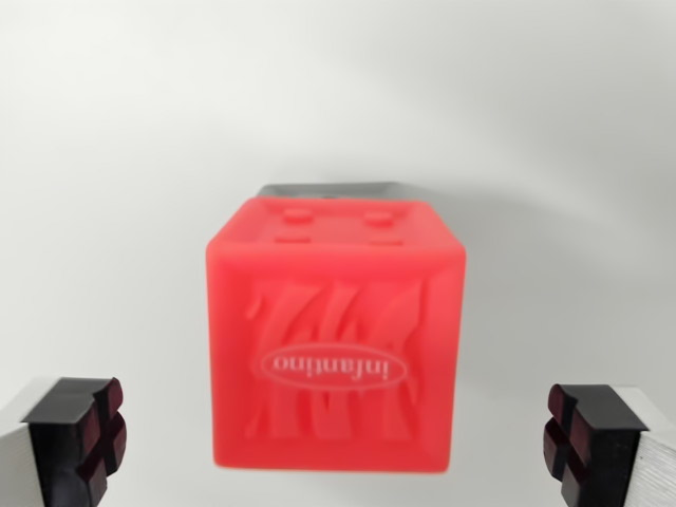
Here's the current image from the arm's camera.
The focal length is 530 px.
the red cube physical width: 54 mm
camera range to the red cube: 116 mm
